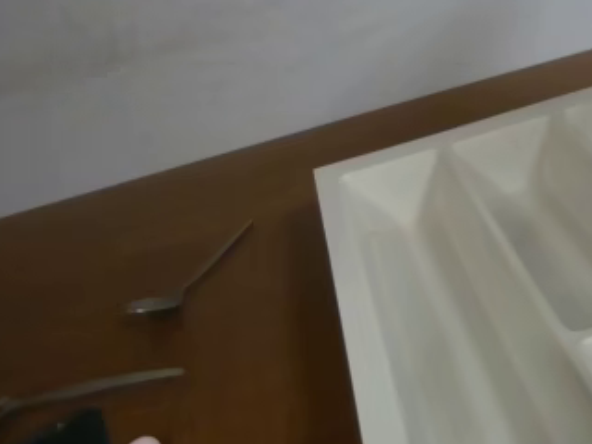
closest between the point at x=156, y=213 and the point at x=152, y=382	The point at x=152, y=382
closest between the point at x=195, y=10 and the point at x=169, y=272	The point at x=169, y=272
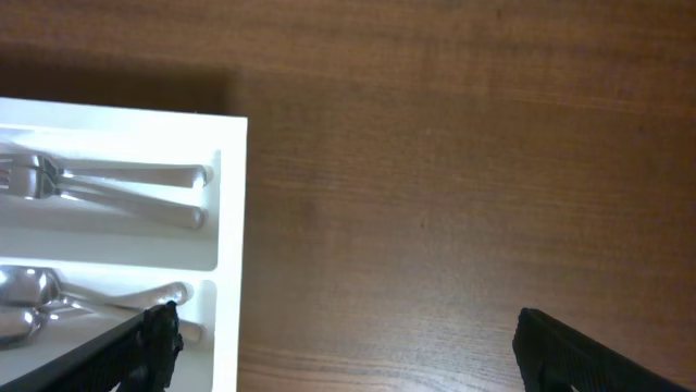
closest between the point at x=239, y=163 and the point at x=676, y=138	The point at x=239, y=163
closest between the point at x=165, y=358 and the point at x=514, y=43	The point at x=165, y=358
